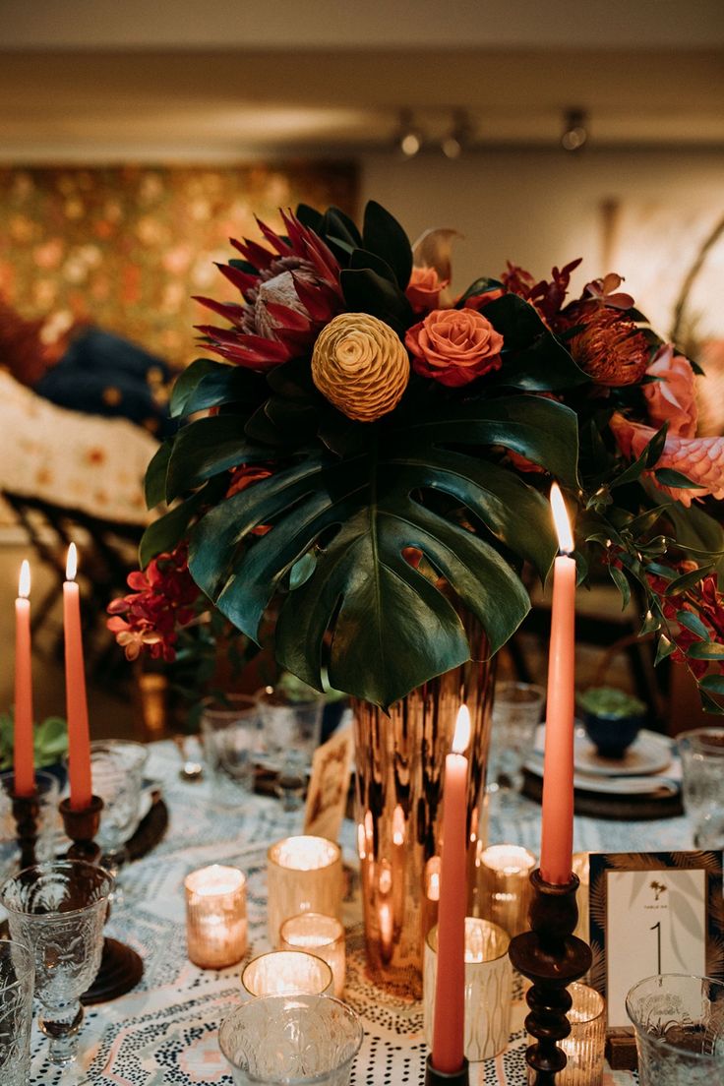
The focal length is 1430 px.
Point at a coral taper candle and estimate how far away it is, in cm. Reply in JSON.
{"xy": [560, 708], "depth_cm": 84.5}
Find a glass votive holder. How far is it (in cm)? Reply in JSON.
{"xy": [476, 989], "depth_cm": 96.4}
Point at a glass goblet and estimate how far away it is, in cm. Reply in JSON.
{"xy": [118, 801], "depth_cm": 126.3}
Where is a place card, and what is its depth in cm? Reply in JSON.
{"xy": [329, 785], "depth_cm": 124.9}
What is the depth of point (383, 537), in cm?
97.0
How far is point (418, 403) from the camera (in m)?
1.03
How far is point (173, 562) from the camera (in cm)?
109.6
